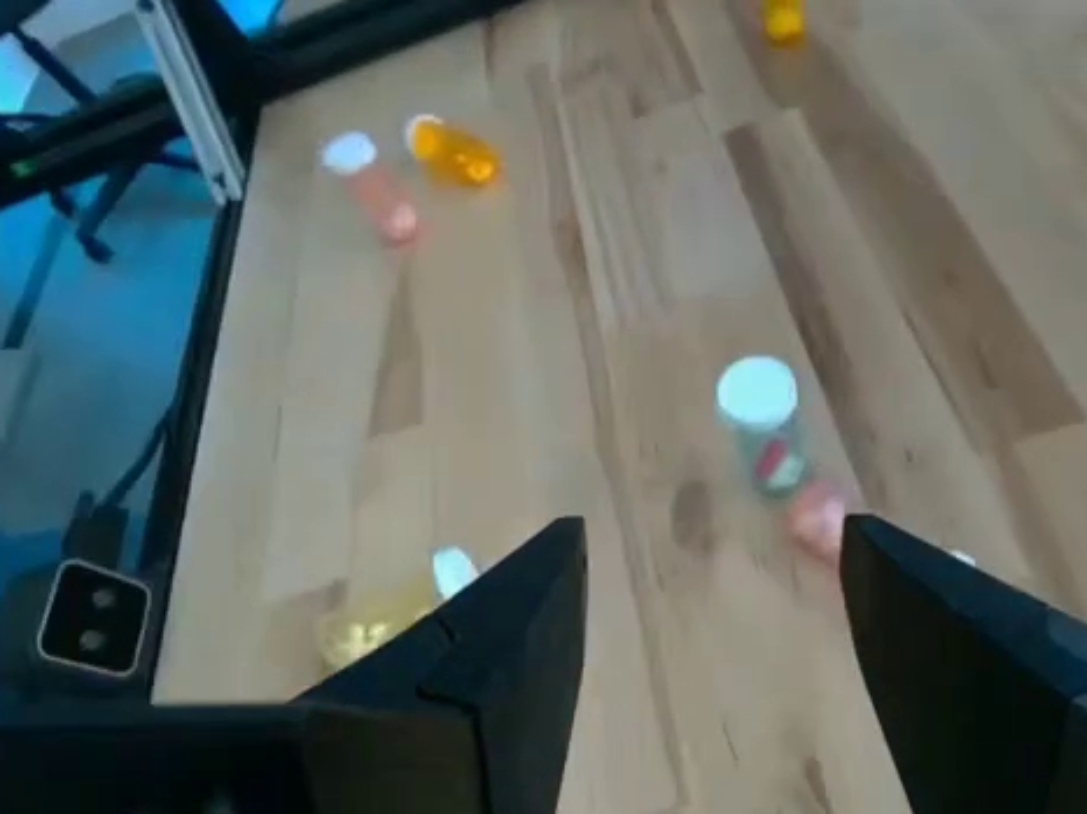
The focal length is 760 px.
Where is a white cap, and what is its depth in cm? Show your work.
Position in the image: (756, 388)
Opposite edges: (717, 393), (796, 393)
Span in the image = 796 - 717 = 79 px
True span ≈ 2.6 cm
Depth = focal length × true span / span in the image = 760 × 2.6 / 79 = 25.0 cm
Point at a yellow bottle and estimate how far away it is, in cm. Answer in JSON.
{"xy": [460, 159], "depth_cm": 45.5}
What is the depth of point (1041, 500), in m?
0.269
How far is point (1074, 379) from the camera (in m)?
0.290
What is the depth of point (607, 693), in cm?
27.4
